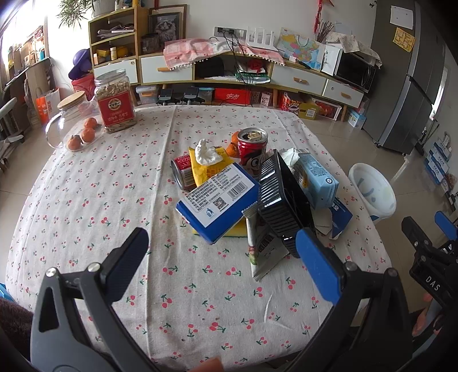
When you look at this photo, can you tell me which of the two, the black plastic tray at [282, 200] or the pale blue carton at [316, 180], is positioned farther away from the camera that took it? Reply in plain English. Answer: Given the black plastic tray at [282, 200] and the pale blue carton at [316, 180], the farther one from the lens is the pale blue carton.
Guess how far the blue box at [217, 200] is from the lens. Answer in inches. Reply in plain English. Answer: The blue box at [217, 200] has a depth from the camera of 7.4in.
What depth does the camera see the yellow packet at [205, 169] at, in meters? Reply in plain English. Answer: From the lens, the yellow packet at [205, 169] is about 0.235m away.
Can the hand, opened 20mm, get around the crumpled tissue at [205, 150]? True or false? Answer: false
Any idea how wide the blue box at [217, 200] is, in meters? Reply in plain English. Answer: The physical width of the blue box at [217, 200] comes out to 0.056m.
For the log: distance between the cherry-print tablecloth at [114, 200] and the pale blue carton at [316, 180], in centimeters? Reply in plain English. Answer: The estimated distance from the pale blue carton at [316, 180] to the cherry-print tablecloth at [114, 200] is 31.0cm.
